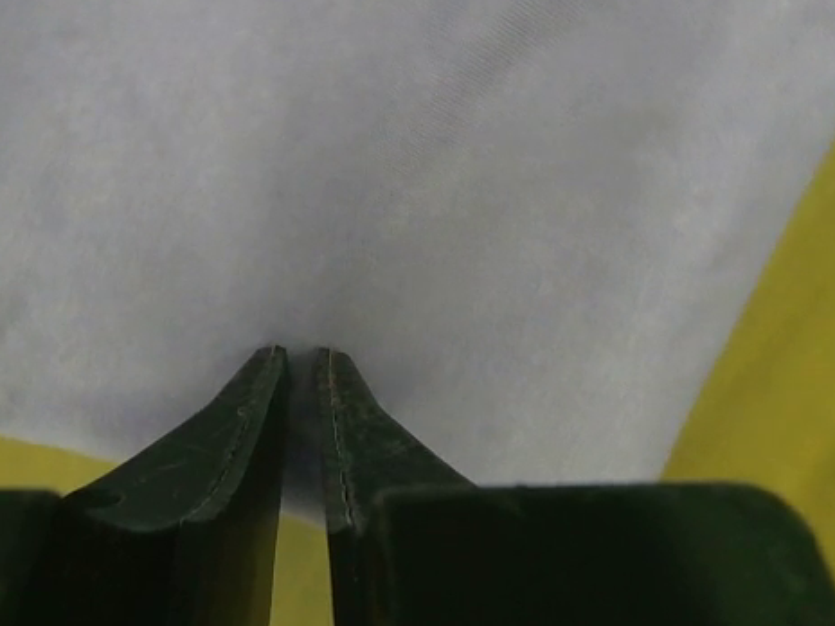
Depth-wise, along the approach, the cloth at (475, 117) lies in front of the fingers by 2.9cm.
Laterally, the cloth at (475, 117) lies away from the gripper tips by 3.4cm right.
